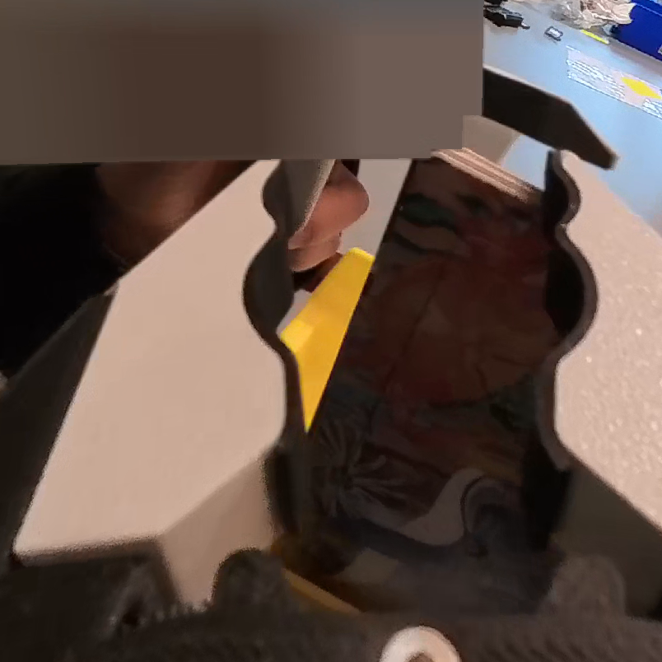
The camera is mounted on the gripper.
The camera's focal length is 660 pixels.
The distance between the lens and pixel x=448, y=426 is 188mm.
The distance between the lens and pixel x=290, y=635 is 58mm.
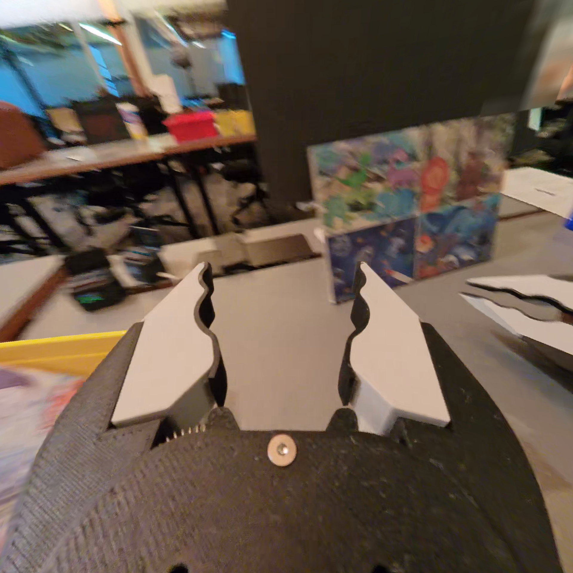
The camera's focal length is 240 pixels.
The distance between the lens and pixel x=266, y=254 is 522mm.
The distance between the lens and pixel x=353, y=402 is 74mm.
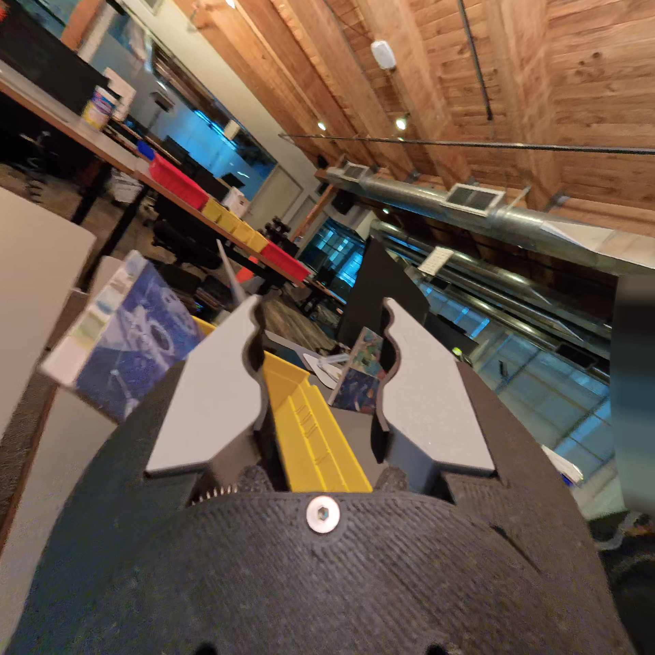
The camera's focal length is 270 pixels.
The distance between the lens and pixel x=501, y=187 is 3942mm.
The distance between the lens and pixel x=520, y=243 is 3169mm.
